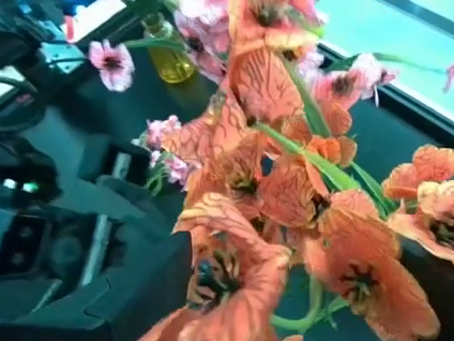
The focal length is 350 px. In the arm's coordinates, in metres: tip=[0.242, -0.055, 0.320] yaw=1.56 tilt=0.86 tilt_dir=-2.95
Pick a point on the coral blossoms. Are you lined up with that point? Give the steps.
Coral blossoms: pixel (349, 268)
Going straight down, the gripper lands at: (336, 338)
Offset right in the picture ≈ 0.016 m
Offset up in the picture ≈ -0.007 m (measured in the arm's xy plane; from this camera angle, the point appears above the landing spot)
Picture right, in the arm's axes = (cos(yaw), sin(yaw)) = (cos(1.56), sin(1.56)) = (0.011, 1.000)
Picture up, in the arm's axes = (-sin(yaw), cos(yaw)) = (-1.000, 0.011)
Move = offset right × picture right + offset up × picture up = 0.016 × (0.011, 1.000) + (-0.007) × (-1.000, 0.011) = (0.007, 0.016) m
New position = tip + move = (0.242, -0.055) + (0.007, 0.016) = (0.249, -0.039) m
Length of the move = √(0.007² + 0.016²) = 0.017 m
Lined up (within 0.02 m)? 0.017 < 0.02, so yes
